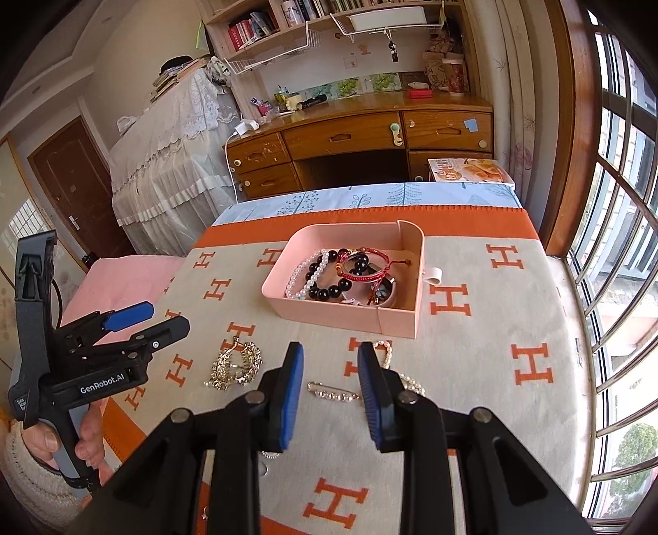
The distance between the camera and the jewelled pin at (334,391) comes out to 23.2 cm.
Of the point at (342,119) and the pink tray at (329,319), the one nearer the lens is the pink tray at (329,319).
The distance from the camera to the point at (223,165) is 115.6 cm.
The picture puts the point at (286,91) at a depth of 114.4 cm.
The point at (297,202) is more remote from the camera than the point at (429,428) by 44.5 cm.
